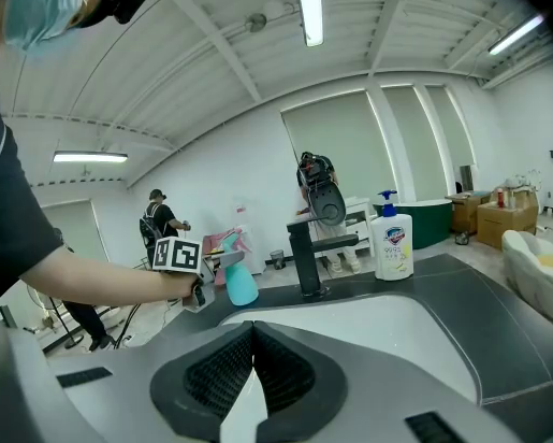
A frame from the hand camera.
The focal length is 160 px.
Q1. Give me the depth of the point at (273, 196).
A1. 2.76 m, roughly.

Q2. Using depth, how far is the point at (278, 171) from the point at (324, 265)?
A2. Approximately 1.65 m.

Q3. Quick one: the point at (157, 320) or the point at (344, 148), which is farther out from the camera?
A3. The point at (344, 148).

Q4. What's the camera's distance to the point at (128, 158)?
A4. About 2.45 m.

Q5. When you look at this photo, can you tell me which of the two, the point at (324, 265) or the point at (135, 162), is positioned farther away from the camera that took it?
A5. The farther one is the point at (135, 162).

